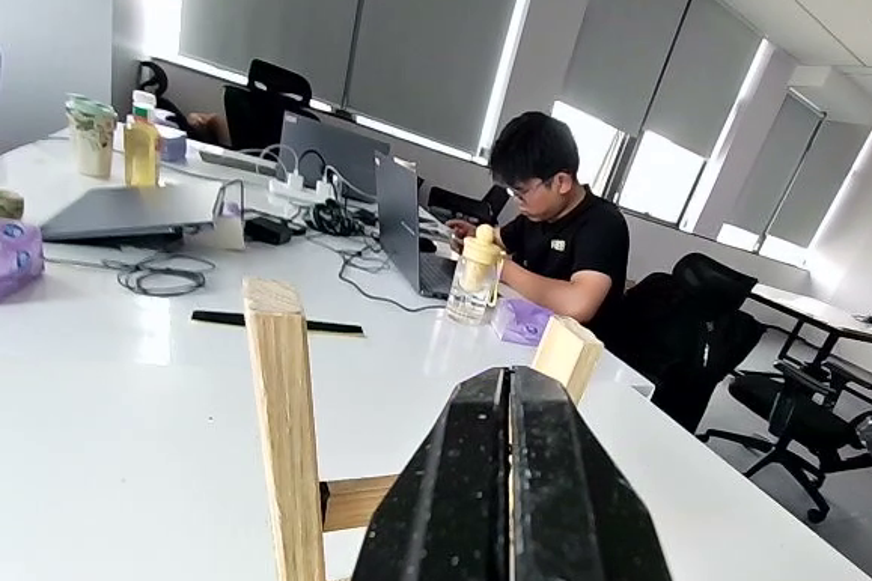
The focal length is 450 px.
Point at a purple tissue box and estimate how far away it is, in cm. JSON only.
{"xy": [21, 249], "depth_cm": 48.1}
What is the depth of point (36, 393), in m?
0.364
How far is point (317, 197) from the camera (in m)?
1.089
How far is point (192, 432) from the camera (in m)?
0.382
